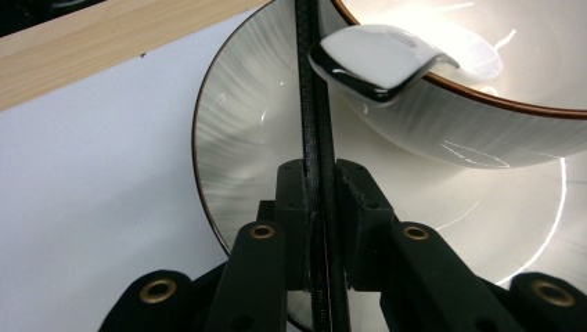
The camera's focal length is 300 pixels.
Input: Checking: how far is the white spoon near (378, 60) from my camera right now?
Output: 2.1 in
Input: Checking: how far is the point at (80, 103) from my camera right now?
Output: 6.4 in
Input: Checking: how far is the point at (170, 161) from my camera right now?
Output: 5.7 in
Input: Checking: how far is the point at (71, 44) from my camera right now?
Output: 8.4 in
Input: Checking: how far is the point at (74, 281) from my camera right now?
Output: 4.9 in
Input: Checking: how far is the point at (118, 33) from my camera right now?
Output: 8.5 in
